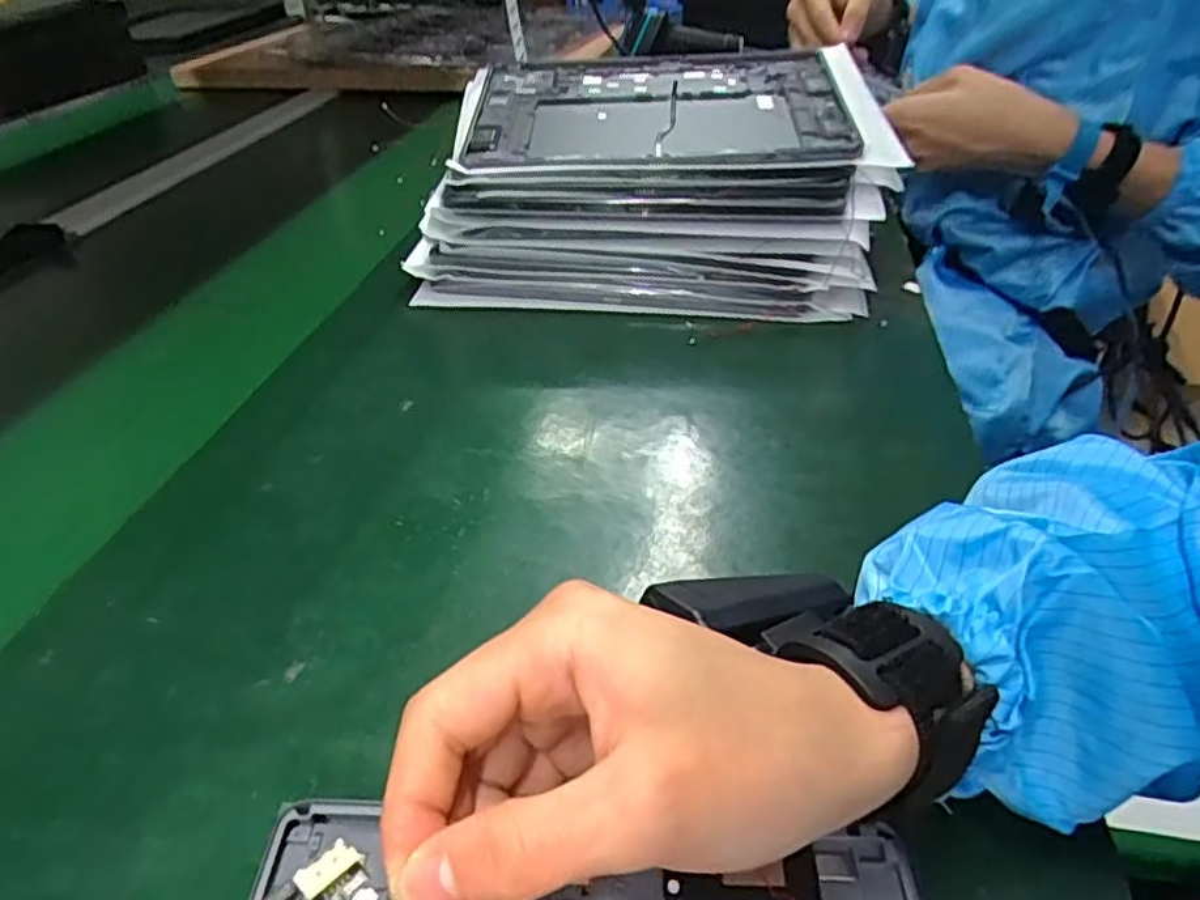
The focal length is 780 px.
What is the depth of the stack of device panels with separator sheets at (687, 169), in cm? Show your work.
Opposite edges: (446, 169), (904, 188)
Real span ≈ 34.0 cm
Span in the image = √((904 − 446)² + (188 − 169)²) = 458 px
Depth = focal length × real span / span in the image = 780 × 34.0 / 458 = 57.9 cm
